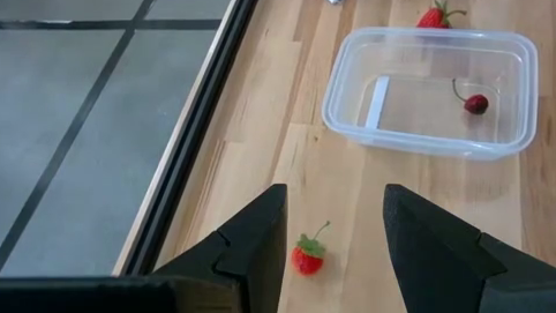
### Which gripper-frame move puts the fingers right at the small strawberry at [309, 251]? Answer in centimeters. Tell me briefly.
1.0 centimetres to the left, 14.4 centimetres down and 17.2 centimetres forward from the fingertips.

